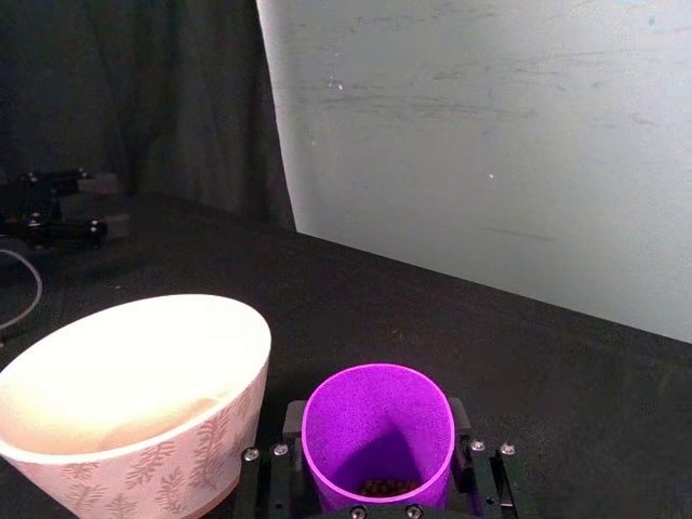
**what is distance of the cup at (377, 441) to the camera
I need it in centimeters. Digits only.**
17.0

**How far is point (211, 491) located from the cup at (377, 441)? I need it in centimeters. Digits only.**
9.2

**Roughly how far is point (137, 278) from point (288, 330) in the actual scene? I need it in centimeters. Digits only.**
22.1

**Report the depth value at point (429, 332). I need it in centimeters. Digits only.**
36.7

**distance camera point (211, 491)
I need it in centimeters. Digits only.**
20.3

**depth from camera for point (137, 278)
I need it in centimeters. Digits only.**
49.1

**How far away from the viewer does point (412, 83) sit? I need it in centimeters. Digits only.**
72.9

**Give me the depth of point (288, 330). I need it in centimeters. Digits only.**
38.4

